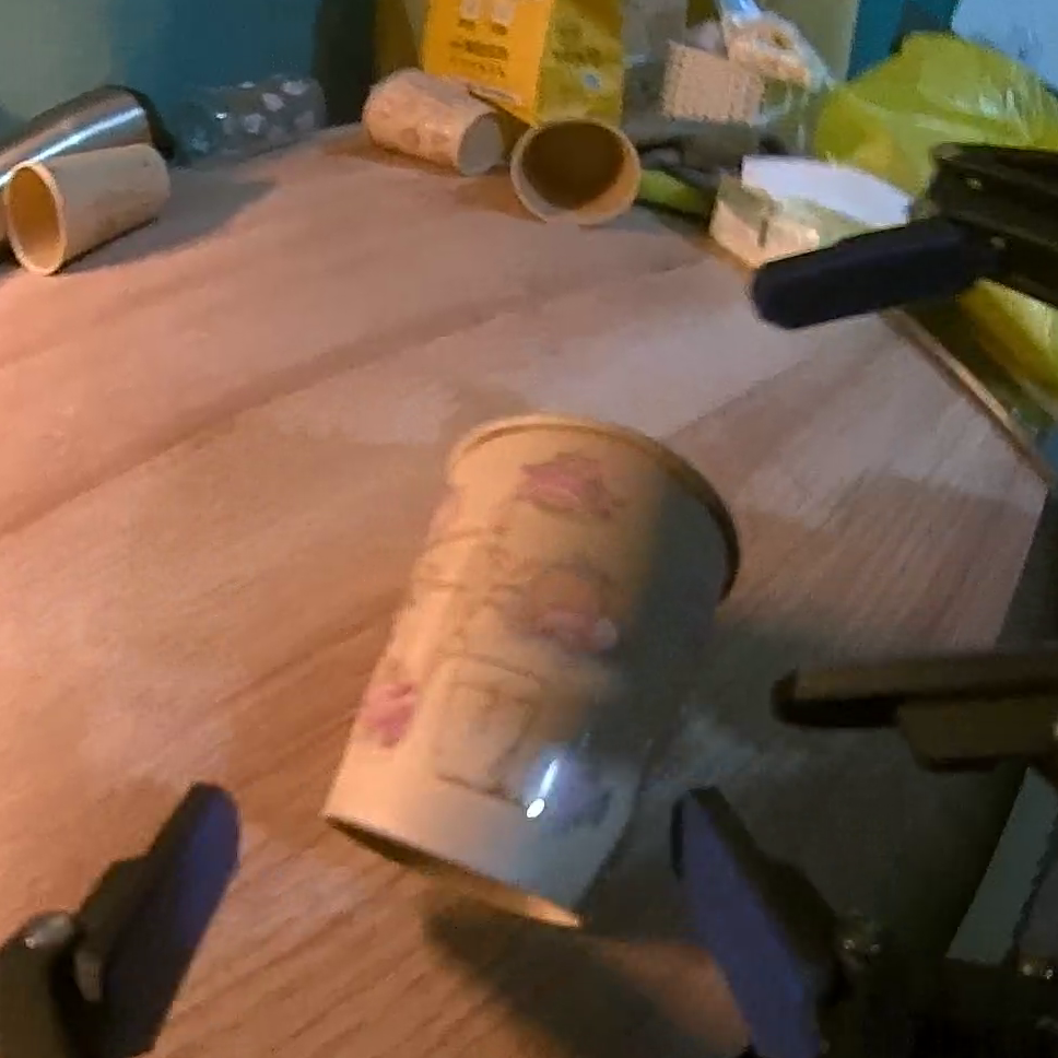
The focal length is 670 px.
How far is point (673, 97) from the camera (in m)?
0.390
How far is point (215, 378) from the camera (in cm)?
23.5
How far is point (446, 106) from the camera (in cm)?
35.6
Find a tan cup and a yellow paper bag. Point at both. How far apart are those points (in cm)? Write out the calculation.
Tan cup: at (576, 565), depth ≈ 11.0 cm
Yellow paper bag: at (564, 62), depth ≈ 34.4 cm
Offset in the image plane ≈ 39.6 cm
Depth offset = 34.4 − 11.0 = 23.4 cm
Distance = √(offset in the image plane² + depth offset²) = √(39.6² + 23.4²) = 46.0 cm
